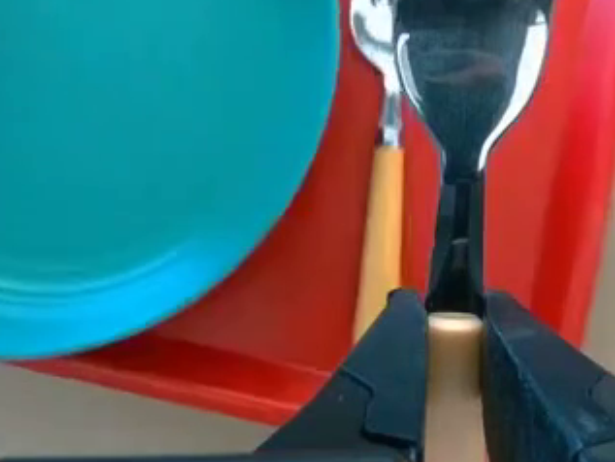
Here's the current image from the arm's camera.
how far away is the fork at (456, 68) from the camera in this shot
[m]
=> 0.088
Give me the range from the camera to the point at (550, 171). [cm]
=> 27.4
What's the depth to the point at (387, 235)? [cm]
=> 27.2
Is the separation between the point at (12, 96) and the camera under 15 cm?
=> No.
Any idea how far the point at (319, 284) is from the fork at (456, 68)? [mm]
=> 204
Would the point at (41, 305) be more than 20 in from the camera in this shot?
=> No.
